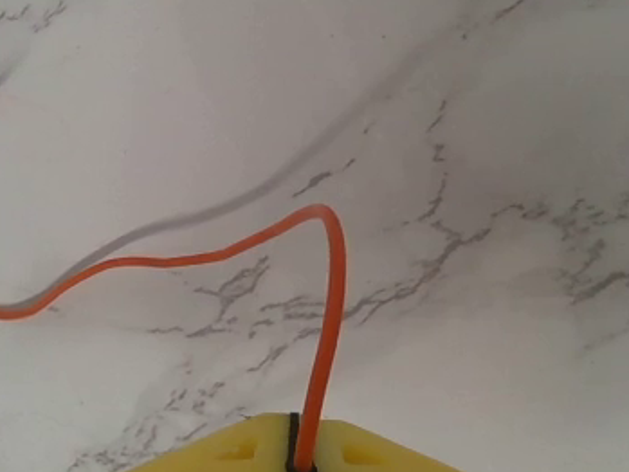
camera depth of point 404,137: 5 inches
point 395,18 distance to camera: 5 inches
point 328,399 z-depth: 5 inches
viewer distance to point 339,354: 5 inches
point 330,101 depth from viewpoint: 5 inches
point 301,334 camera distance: 5 inches
